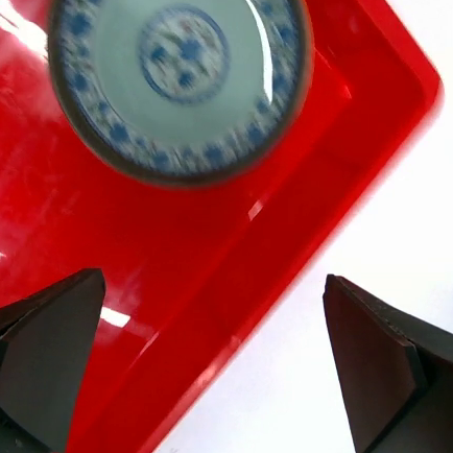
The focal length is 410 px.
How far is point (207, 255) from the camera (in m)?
0.33
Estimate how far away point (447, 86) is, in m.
0.34
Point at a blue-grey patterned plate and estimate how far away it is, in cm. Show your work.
Pixel: (177, 74)
Edge pixels: (53, 81), (303, 81)
Span in the image = 303 − 53 = 250 px
Real span ≈ 14.5 cm
Distance = focal length × real span / span in the image = 410 × 14.5 / 250 = 23.8 cm
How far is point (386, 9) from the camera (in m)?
0.23
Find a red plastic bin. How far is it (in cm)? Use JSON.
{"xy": [5, 207], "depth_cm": 27.6}
